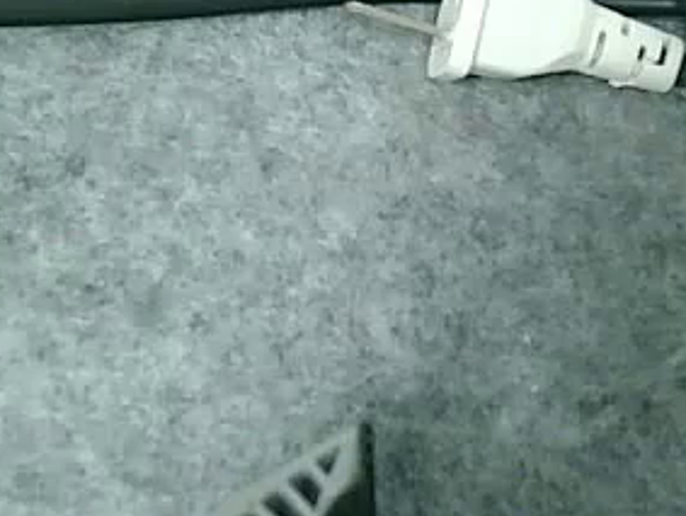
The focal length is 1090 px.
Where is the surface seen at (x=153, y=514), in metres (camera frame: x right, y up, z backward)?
(-0.025, -0.034, -0.150)

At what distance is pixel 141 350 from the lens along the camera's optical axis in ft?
0.513

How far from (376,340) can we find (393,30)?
0.165 feet

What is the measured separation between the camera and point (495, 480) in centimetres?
15.5

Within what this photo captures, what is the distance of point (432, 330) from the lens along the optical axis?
0.528 ft

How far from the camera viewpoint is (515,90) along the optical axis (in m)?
0.173

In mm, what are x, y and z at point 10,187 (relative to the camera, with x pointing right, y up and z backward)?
(-46, 10, -161)

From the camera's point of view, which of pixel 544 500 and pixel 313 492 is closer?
pixel 313 492

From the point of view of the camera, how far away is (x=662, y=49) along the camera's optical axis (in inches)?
6.81

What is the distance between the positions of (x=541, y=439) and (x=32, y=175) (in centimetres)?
8.2

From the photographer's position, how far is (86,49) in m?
0.168

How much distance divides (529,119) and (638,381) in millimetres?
45

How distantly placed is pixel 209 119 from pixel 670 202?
7.3 cm

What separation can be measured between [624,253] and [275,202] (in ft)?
0.178

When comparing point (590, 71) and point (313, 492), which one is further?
point (590, 71)

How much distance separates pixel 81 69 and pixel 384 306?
0.056m

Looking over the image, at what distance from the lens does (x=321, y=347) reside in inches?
6.25

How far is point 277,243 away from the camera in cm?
16.2

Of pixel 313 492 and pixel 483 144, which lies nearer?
pixel 313 492

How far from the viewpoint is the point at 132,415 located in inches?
6.05

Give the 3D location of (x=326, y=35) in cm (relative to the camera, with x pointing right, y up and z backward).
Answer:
(-0.3, 3.5, -17.2)
